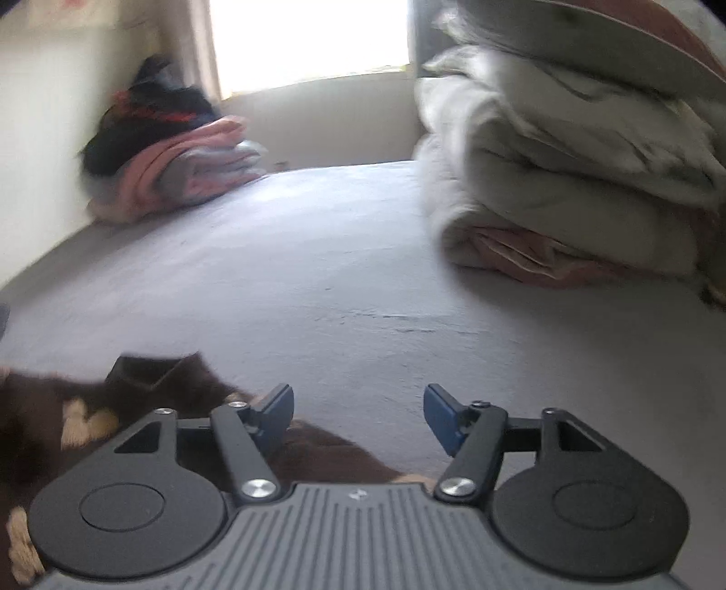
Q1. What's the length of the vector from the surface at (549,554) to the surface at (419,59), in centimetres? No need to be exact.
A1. 220 cm

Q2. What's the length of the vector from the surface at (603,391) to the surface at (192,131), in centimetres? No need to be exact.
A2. 123 cm

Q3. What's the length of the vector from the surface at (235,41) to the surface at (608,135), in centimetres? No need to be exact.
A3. 267 cm

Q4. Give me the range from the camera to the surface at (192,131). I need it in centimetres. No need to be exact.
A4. 92 cm

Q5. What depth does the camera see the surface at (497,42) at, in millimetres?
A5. 278 mm

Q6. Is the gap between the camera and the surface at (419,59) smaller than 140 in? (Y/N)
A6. Y

